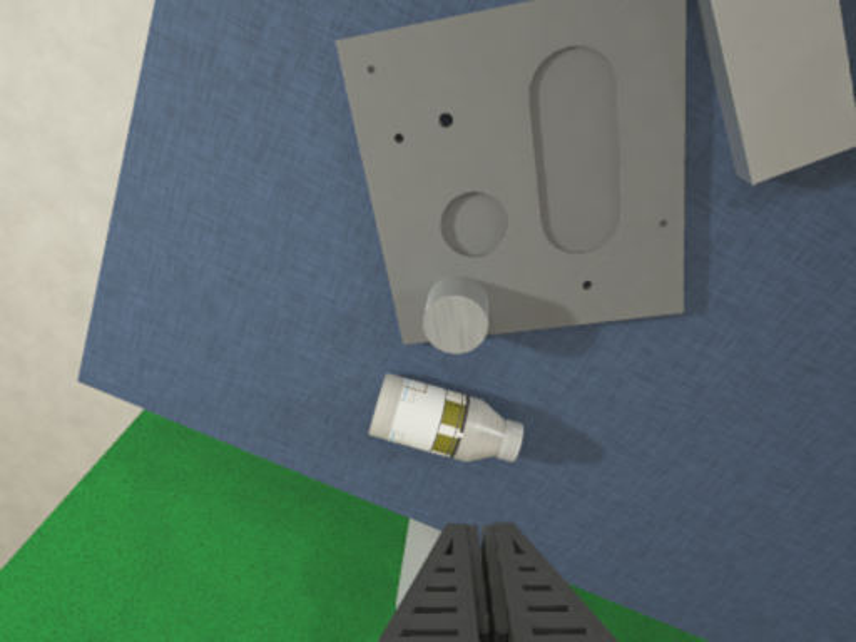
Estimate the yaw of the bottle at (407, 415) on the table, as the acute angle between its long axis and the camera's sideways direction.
15 degrees.
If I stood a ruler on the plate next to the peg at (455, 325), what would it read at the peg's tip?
3.4 centimetres.
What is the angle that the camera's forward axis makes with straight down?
27 degrees.
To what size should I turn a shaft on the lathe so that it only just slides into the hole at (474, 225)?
4.5 centimetres.
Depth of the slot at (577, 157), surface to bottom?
0.3 centimetres.
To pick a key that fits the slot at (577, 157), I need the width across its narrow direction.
5.1 centimetres.
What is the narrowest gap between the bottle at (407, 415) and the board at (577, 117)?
2.6 centimetres.
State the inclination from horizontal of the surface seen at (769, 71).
0 degrees.
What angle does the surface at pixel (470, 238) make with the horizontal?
0 degrees.
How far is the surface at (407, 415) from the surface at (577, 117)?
22.8 centimetres.
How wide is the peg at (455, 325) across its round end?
4.3 centimetres.
